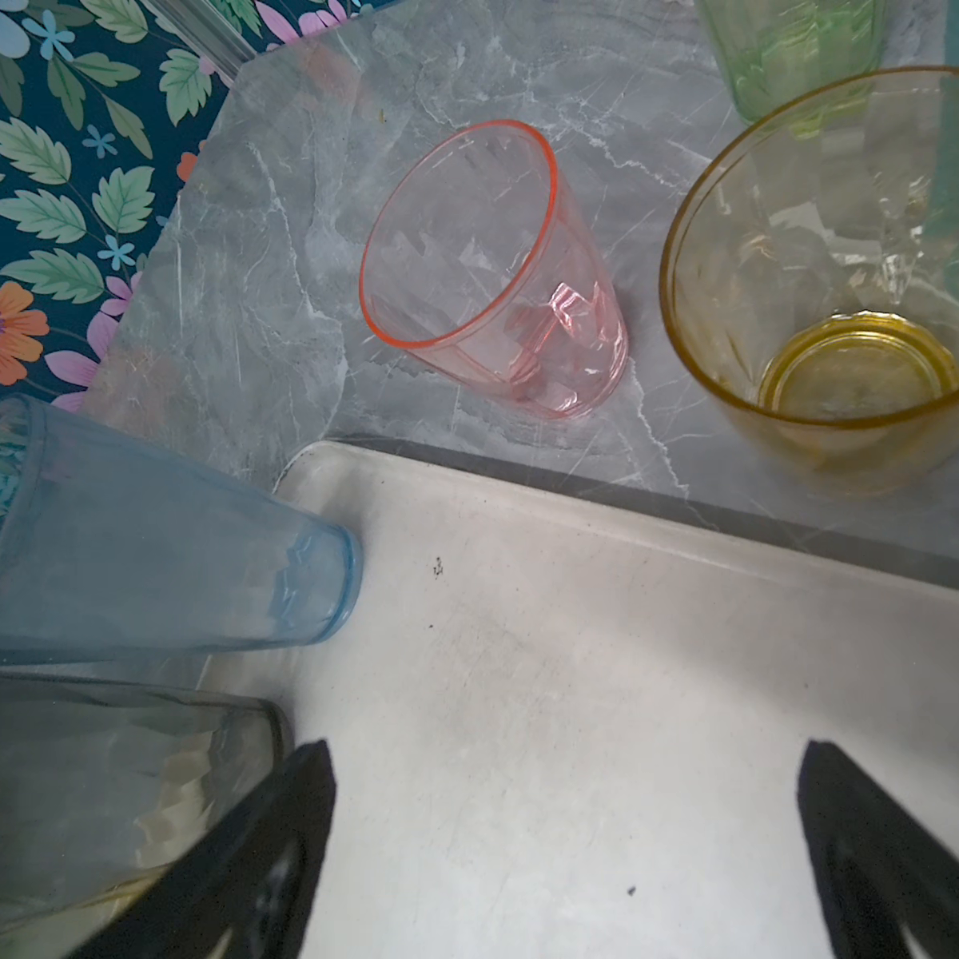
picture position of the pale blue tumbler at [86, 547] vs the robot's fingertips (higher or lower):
higher
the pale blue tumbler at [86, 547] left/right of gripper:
left
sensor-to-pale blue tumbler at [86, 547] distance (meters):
0.17
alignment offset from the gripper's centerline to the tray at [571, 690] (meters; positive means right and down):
(0.01, 0.08)
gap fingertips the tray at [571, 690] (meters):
0.12
